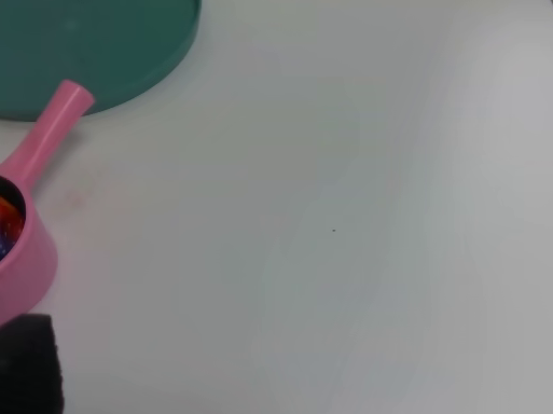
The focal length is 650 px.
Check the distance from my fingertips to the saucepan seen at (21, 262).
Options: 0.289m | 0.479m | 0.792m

0.289m

